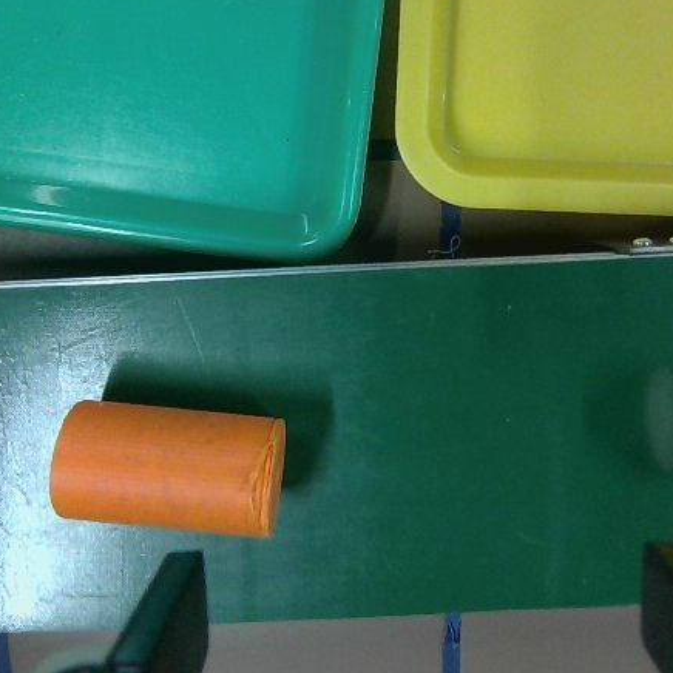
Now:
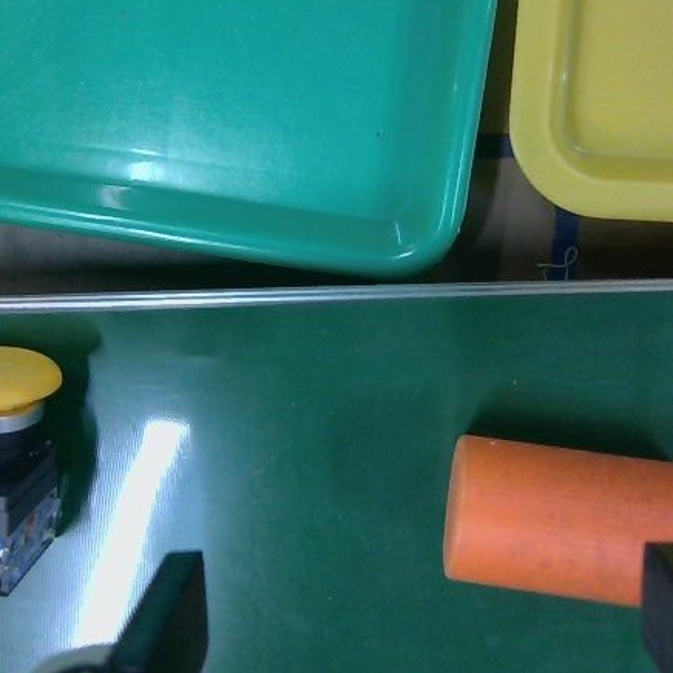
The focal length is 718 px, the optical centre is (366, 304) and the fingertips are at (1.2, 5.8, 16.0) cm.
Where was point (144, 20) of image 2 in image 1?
[79, 39]
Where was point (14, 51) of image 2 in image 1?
out of view
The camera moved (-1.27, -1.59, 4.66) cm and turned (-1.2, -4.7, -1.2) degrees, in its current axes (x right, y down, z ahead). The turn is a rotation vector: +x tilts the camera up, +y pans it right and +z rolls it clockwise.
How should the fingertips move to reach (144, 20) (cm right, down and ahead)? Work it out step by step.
In image 1: (79, 39)
Lens distortion: small
Without the rotation = (79, 39) rotated by (1.2, 4.7, 1.2) degrees = (149, 24)
Disparity in x = 149 - 144 = 5 px, too small to triangulate
Depth by eye ~ 29.2 cm
Right of the camera = (x - centre x) * depth / focal length = (144 - 366) * 29.2 / 718 = -9.0 cm
Down from the camera = (y - centre y) * depth / focal length = (20 - 304) * 29.2 / 718 = -11.5 cm
From the fingertips = (right, down, depth) - fingertips = (-9.0, -11.5, 29.2) - (1.2, 5.8, 16.0) = (-10.2, -17.3, 13.2) cm
Is that point where the fingertips would close? no
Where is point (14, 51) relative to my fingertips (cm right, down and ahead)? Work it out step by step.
In image 1: out of view, so can't triangulate
Depth by eye ~ 29.8 cm
Right of the camera = (x - centre x) * depth / focal length = (14 - 366) * 29.8 / 718 = -14.6 cm
Down from the camera = (y - centre y) * depth / focal length = (51 - 304) * 29.8 / 718 = -10.5 cm
From the fingertips = (right, down, depth) - fingertips = (-14.6, -10.5, 29.8) - (1.2, 5.8, 16.0) = (-15.8, -16.3, 13.8) cm
Is that point where the fingertips would close? no
